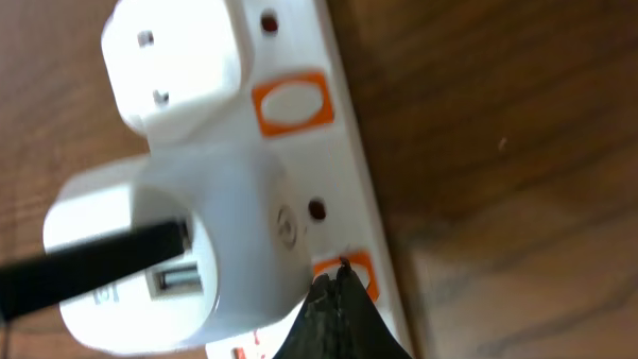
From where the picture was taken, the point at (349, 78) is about 115 mm away.
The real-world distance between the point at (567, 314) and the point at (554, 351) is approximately 13 mm.
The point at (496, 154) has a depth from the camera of 105 mm.
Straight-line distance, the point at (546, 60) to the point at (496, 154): 30 mm.
